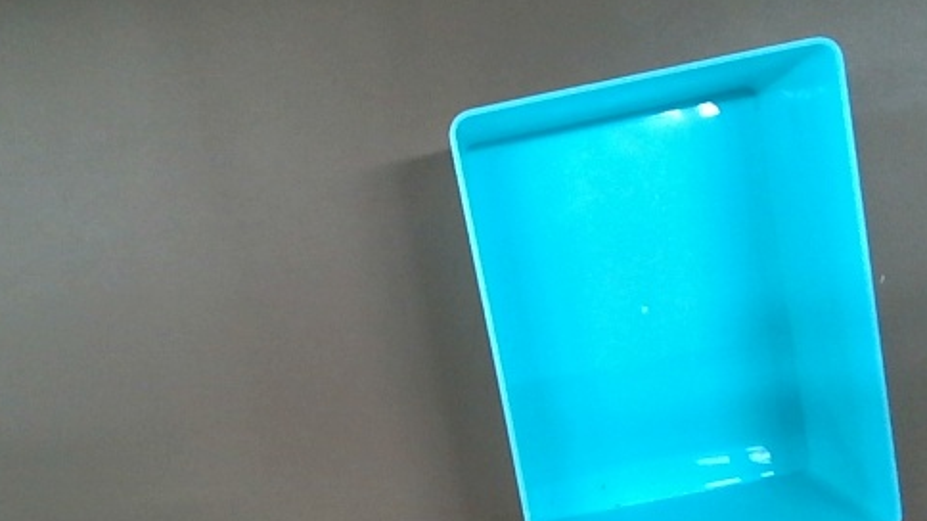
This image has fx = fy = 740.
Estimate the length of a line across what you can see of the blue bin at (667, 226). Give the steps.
Real size ≈ 25.5 cm
Edge pixels: (492, 354), (871, 283)
Apparent size = √((871 − 492)² + (354 − 283)²) = 386 px
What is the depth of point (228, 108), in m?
0.540
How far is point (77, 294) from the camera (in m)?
0.558
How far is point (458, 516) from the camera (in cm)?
57.5
